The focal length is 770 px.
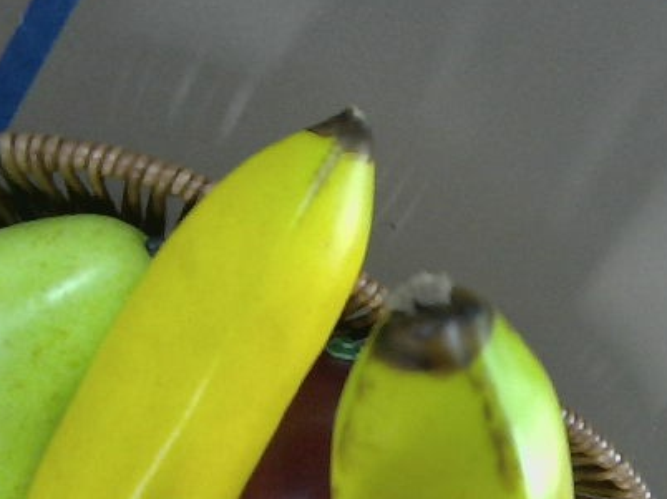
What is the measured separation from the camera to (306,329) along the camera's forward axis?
0.491 ft

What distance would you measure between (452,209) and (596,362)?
2.88 inches

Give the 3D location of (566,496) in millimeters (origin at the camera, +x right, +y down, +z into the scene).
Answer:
(35, 37, 114)

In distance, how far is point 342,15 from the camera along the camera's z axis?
21.1 centimetres

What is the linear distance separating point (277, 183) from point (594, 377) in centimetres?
15.2

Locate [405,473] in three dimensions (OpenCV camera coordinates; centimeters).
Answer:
(1.0, 3.1, 10.8)

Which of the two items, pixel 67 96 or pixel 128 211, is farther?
pixel 67 96

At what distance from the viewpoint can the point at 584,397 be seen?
253 mm

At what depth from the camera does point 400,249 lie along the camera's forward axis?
23.4 cm

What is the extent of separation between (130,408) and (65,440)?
0.017 m

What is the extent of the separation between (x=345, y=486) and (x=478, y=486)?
2.1 centimetres

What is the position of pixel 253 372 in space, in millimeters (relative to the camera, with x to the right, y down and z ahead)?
(-15, 23, 146)

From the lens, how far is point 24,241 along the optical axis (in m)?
0.177

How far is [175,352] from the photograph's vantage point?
144 mm

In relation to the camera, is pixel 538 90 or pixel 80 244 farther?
pixel 538 90

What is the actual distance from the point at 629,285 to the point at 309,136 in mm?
137

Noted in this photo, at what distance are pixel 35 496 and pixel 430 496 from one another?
84 mm

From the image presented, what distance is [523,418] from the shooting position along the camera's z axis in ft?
0.345

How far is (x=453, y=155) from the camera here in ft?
0.740

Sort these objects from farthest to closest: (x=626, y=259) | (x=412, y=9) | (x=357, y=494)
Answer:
(x=626, y=259), (x=412, y=9), (x=357, y=494)

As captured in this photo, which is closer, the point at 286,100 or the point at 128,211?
the point at 128,211

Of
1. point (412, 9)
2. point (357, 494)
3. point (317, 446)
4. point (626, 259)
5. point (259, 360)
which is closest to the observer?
point (357, 494)

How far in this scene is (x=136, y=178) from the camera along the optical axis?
179 millimetres
